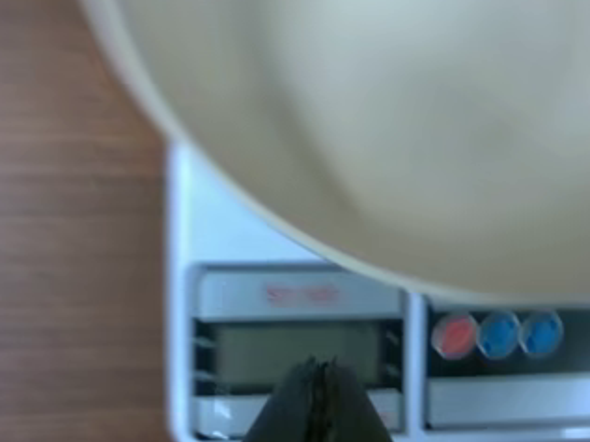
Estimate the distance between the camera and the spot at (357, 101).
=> 7.0 inches.
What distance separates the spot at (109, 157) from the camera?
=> 8.3 inches.
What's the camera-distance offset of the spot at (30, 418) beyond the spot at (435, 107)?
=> 1.1 inches.
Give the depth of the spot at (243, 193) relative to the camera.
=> 4.2 inches.
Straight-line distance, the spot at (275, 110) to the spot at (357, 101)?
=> 1.0 inches.
